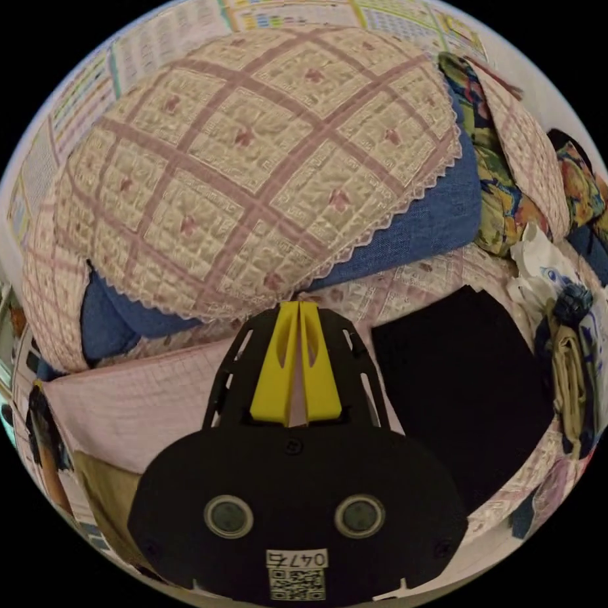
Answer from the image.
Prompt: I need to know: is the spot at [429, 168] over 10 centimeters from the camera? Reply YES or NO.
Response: YES.

